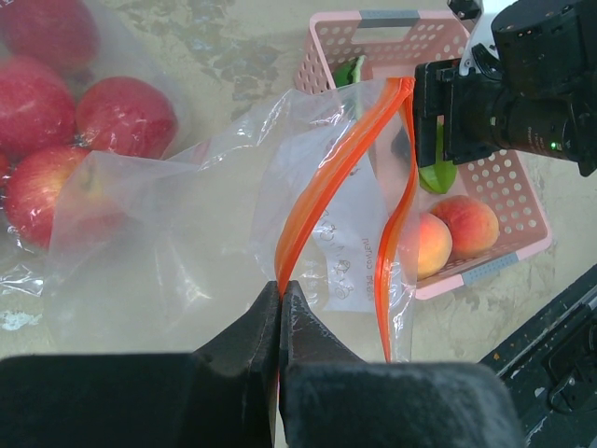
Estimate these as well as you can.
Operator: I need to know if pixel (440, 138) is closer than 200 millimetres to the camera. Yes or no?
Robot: No.
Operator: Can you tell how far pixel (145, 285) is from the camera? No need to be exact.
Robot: Approximately 309 millimetres.
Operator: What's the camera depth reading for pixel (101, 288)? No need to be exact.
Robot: Approximately 299 millimetres.
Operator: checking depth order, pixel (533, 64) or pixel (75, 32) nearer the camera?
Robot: Pixel (533, 64).
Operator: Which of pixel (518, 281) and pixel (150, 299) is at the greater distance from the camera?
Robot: Pixel (518, 281).
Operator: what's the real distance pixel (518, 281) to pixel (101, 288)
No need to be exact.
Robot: Approximately 485 millimetres.
